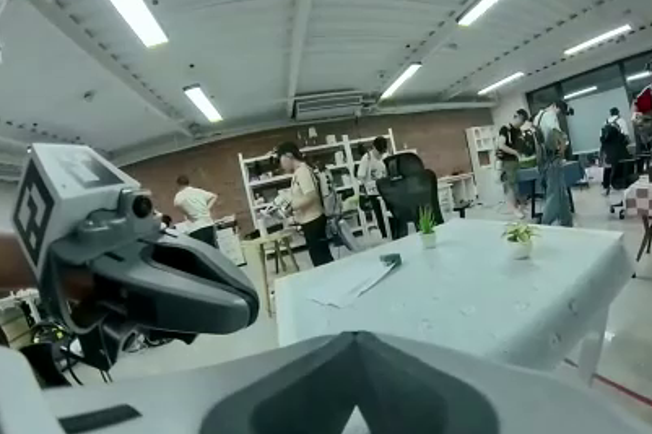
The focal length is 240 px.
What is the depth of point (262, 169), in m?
4.528
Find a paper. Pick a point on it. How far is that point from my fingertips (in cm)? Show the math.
Where the fingertips would meet: pixel (340, 329), depth ≈ 10.7 cm
Paper: pixel (339, 286), depth ≈ 60.3 cm
Forward = object depth - fingertip depth = 60.3 - 10.7 = 49.6 cm
Right of the fingertips ≈ -3.5 cm
Down from the fingertips ≈ 13.1 cm
Distance = sqrt(forward^2 + right^2 + down^2) = sqrt(49.6^2 + (-3.5)^2 + 13.1^2) = 51.4 cm
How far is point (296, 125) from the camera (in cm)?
481.6
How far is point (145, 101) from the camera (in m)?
2.547
